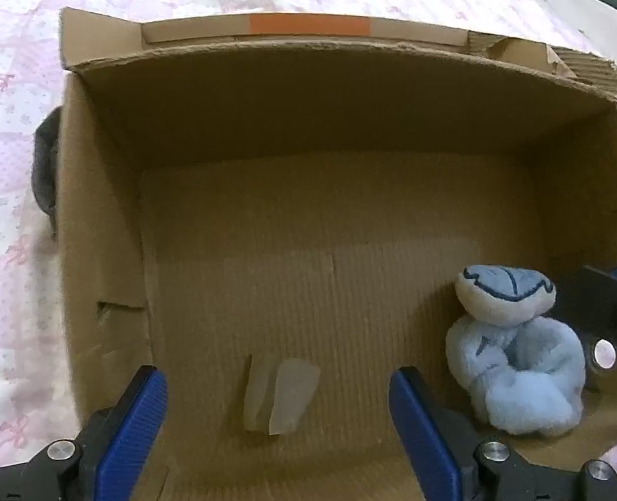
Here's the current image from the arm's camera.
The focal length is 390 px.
Compared with the point at (97, 235), is the small pale scrap closer to the camera?

Nope

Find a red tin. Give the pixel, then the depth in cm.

I don't see the red tin anywhere in the frame.

how far away is the point at (530, 128) from the point at (239, 443)

24.9 centimeters

